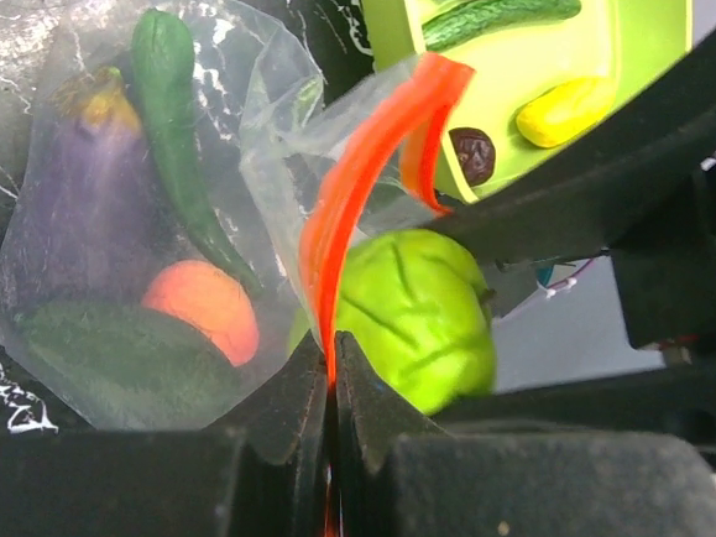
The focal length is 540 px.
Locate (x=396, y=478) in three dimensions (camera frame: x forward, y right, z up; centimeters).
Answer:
(3.2, 0.2, -1.3)

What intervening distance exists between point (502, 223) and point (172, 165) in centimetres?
23.6

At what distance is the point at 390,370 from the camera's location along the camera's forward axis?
0.155 metres

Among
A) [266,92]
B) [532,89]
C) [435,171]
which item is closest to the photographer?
[266,92]

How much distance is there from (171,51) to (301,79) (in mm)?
95

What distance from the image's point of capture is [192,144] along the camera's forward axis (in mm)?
341

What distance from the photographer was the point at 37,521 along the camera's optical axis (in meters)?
0.029

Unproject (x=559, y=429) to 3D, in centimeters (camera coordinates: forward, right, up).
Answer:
(13.9, 5.2, -4.2)

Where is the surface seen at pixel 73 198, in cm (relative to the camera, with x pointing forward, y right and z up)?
(31.1, -16.9, 4.2)

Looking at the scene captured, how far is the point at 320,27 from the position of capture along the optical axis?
1.285 feet

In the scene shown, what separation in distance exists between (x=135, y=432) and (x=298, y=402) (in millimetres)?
58

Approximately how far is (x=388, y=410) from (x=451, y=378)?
0.072 m

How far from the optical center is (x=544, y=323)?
612 millimetres

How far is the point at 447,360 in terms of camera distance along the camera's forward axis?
0.508ft

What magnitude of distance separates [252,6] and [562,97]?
0.302 metres

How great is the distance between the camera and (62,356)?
1.041 ft

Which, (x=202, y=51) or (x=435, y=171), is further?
(x=435, y=171)

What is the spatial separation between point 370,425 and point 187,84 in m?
0.313

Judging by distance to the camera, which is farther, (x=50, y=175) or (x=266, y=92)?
(x=266, y=92)

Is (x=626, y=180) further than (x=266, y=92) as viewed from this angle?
No

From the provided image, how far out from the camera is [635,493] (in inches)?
1.24

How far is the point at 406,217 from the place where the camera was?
184mm

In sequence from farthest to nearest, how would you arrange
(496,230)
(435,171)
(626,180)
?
(435,171), (496,230), (626,180)
